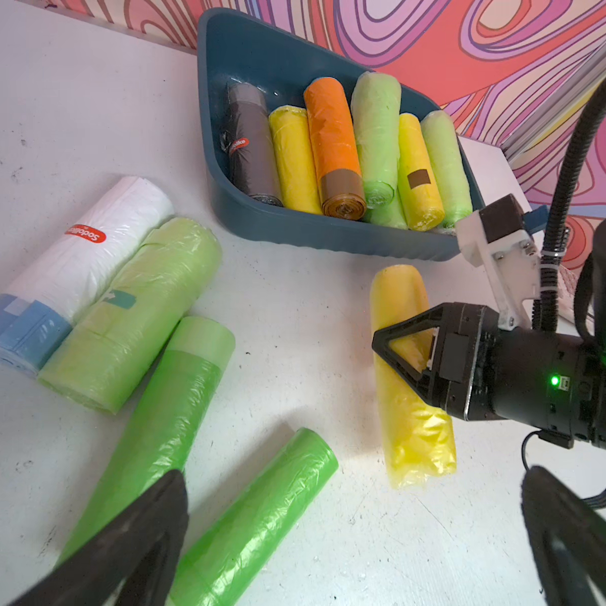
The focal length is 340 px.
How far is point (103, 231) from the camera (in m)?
0.238
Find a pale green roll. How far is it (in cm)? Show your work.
Pixel: (377, 89)
Opposite edges: (373, 208), (376, 73)
Size in the image = √((376 - 373)² + (208 - 73)²) = 135 px
Actual size ≈ 15.6 cm
Depth = focal length × actual size / size in the image = 340 × 15.6 / 135 = 39.3 cm
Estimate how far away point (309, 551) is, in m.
0.256
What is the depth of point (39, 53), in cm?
31.2
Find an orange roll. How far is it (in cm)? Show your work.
Pixel: (330, 118)
Opposite edges: (312, 153), (355, 146)
Size in the image = √((355 - 312)² + (153 - 146)²) = 44 px
Actual size ≈ 4.5 cm
Depth = focal length × actual size / size in the image = 340 × 4.5 / 44 = 34.8 cm
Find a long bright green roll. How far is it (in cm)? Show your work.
Pixel: (219, 566)
Opposite edges: (229, 507), (278, 545)
Size in the image = √((278 - 229)² + (545 - 507)²) = 62 px
Actual size ≈ 3.9 cm
Depth = focal length × actual size / size in the image = 340 × 3.9 / 62 = 21.4 cm
